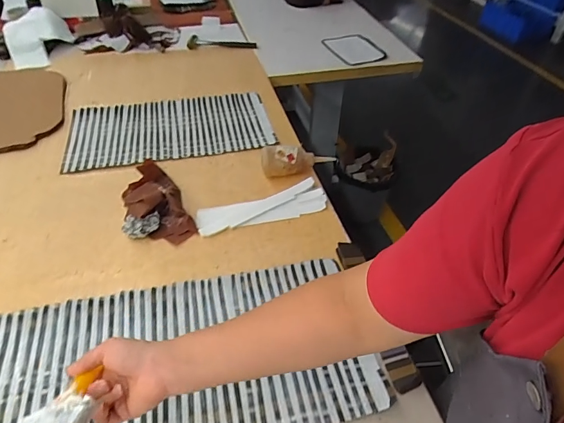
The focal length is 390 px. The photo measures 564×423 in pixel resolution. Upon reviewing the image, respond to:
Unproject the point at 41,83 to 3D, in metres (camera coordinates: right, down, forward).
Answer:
(-0.633, -0.336, 1.038)

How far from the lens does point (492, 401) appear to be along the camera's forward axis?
0.251 metres

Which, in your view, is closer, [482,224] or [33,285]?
[482,224]

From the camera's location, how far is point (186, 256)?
71.1cm

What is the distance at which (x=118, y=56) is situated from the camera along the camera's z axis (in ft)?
4.250

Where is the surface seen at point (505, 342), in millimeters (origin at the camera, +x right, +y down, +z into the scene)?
(144, 84, 254)

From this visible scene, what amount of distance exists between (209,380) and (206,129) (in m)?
0.698

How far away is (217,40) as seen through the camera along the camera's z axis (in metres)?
1.302

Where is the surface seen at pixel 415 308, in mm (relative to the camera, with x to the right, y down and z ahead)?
(106, 77, 313)

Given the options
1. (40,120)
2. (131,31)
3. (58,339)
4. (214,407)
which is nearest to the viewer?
(214,407)

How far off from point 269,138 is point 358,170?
0.764 meters

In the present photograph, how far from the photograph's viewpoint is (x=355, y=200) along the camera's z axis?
158.4 cm

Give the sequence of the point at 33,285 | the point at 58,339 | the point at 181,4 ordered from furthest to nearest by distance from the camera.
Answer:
the point at 181,4
the point at 33,285
the point at 58,339

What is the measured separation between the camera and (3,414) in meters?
0.518

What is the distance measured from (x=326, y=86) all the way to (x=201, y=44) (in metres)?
0.446

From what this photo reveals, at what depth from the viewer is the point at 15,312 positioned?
0.616 meters

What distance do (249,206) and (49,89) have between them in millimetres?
677

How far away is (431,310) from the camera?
30.8cm

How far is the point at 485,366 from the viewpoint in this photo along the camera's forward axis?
0.262 meters

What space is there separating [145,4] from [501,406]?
160.3 centimetres

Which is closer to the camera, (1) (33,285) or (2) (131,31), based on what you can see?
(1) (33,285)

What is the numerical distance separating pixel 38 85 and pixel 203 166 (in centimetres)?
54.4
